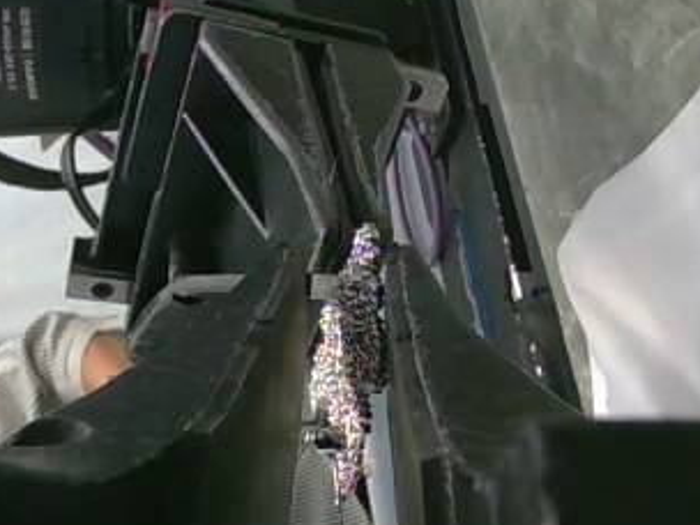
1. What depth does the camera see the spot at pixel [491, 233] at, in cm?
51.4 cm.
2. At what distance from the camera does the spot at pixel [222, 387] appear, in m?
0.091 m.
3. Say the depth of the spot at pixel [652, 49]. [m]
0.320 m.
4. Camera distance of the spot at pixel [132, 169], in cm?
23.3 cm.
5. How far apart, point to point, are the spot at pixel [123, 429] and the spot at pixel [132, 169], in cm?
16.2 cm.
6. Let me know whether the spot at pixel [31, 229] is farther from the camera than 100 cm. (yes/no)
Yes.
